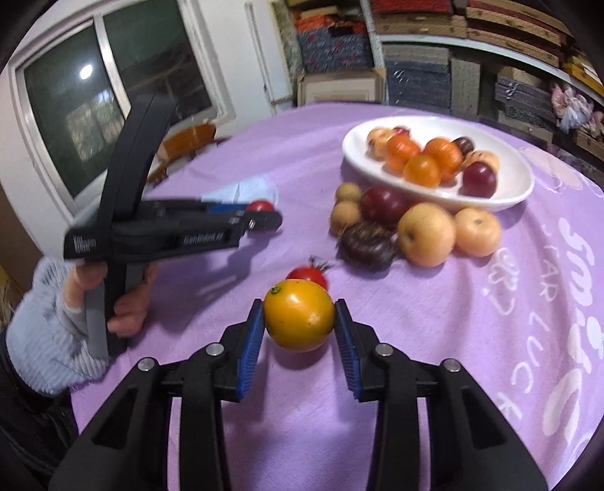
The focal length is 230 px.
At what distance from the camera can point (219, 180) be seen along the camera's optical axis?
0.359 m

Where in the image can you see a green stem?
(319, 265)

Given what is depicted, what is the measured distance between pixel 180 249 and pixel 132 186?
0.050 meters

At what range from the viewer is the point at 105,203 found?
9.9 centimetres

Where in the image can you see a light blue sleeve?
[45, 332]

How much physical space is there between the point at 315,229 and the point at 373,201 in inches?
2.43

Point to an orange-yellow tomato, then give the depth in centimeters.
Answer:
(298, 320), 10.5 centimeters

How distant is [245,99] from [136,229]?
1510 mm

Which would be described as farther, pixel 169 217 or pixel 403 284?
pixel 403 284

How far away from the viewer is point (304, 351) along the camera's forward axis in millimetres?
111

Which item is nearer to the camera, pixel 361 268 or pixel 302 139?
pixel 361 268

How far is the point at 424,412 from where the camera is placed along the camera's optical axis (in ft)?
0.299

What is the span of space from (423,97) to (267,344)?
144.9cm

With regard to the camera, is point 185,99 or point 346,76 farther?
point 185,99

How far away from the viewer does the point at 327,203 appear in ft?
0.792

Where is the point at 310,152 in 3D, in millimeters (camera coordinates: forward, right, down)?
(339, 18, -150)

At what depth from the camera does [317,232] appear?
0.213 meters

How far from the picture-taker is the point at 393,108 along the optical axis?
1.633ft

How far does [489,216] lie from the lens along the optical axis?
138 millimetres

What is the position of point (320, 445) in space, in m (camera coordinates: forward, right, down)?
(0.093, 0.012, 0.107)
